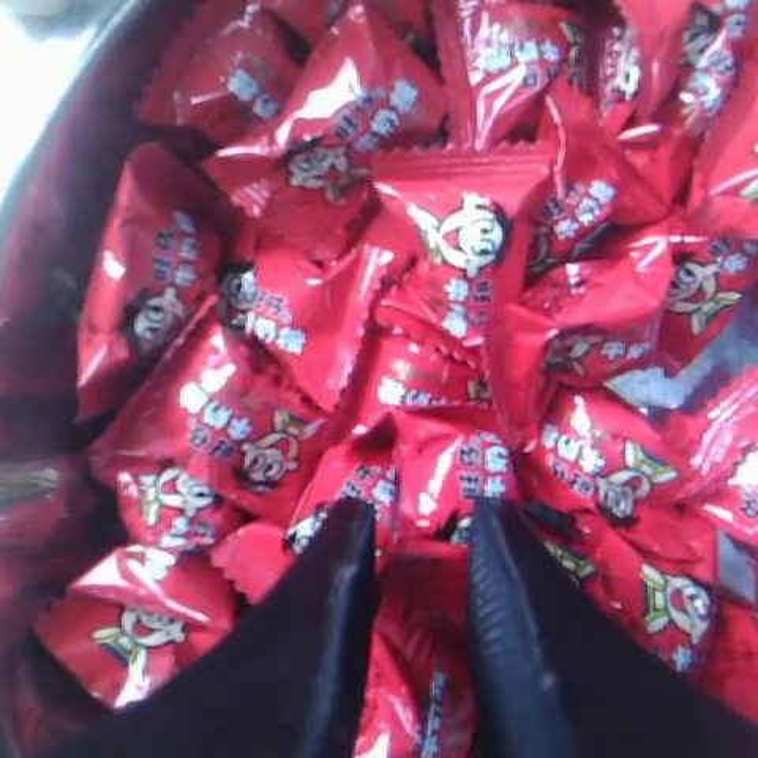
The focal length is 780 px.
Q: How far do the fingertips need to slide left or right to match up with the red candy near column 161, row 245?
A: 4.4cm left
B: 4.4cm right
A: A
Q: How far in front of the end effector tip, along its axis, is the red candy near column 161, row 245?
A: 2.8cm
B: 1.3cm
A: A
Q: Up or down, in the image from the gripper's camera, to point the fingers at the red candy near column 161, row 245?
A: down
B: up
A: B
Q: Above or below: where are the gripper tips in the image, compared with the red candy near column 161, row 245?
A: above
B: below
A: B
